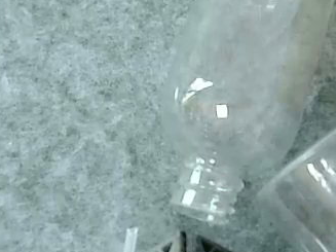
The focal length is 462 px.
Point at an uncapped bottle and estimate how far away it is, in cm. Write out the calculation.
Pixel: (237, 80)
Edge pixels: (177, 55), (307, 93)
Apparent size = sqrt((307 - 177)^2 + (93 - 55)^2) = 135 px
Actual size: about 5.0 cm
Distance = focal length * actual size / apparent size = 462 * 5.0 / 135 = 17.1 cm
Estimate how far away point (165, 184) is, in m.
0.159
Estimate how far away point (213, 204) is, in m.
0.144
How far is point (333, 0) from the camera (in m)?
0.181
